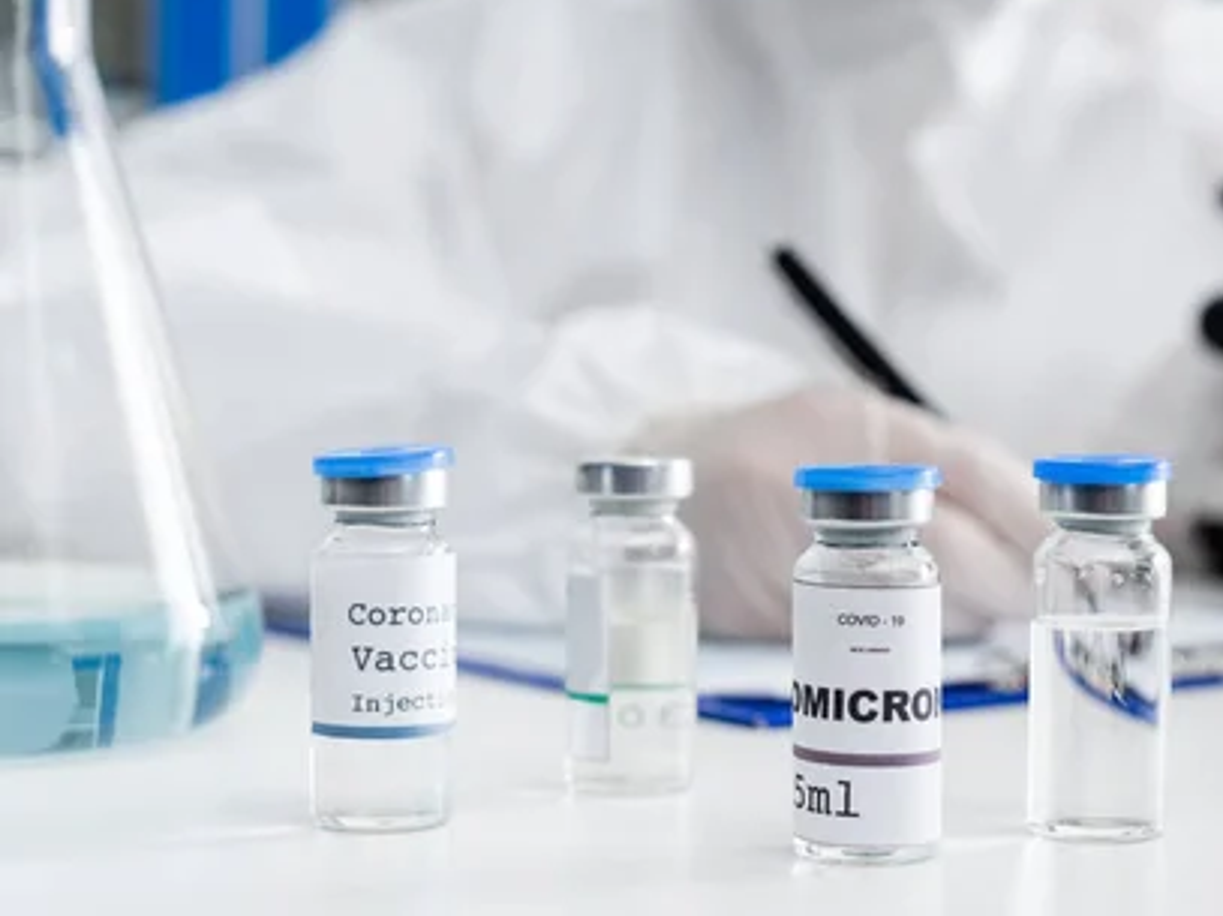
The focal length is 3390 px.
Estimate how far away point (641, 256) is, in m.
1.152
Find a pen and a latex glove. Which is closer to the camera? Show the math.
Pen: at (845, 331), depth: about 93.0 cm
Latex glove: at (845, 433), depth: about 81.0 cm
Depths: 81.0 < 93.0
Closer: latex glove
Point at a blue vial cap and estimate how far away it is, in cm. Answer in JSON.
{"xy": [866, 479], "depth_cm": 58.2}
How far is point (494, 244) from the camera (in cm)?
117.0
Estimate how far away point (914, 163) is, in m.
1.161
